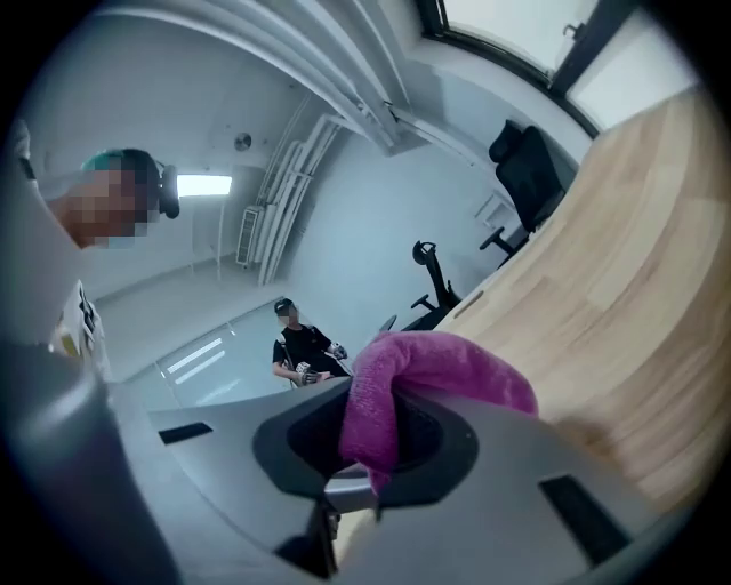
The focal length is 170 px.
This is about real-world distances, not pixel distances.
Question: Calculate the distance from the point at (257, 261) to the point at (467, 229). Use a full sentence.
Answer: Between the point at (257, 261) and the point at (467, 229), the distance is 2.91 meters.

Question: Please report the distance between the lens and the point at (352, 305). Use a full sentence.
Answer: Relative to the camera, the point at (352, 305) sits at a depth of 2.57 meters.

Question: distance camera the point at (257, 261)
Use a full sentence.
Answer: From the viewpoint of this photo, the point at (257, 261) is 2.39 meters away.

Question: Give me the range from the camera to the point at (488, 234). Use a full sentence.
Answer: The point at (488, 234) has a depth from the camera of 1.60 meters.

Question: farther from camera: the point at (359, 314) or the point at (471, 170)? Use a full sentence.
Answer: Of the point at (359, 314) and the point at (471, 170), the one with the larger depth is the point at (359, 314).

Question: How far from the point at (466, 282) is the point at (471, 170)? Use a full sentence.
Answer: The distance of the point at (471, 170) from the point at (466, 282) is about 1.25 meters.

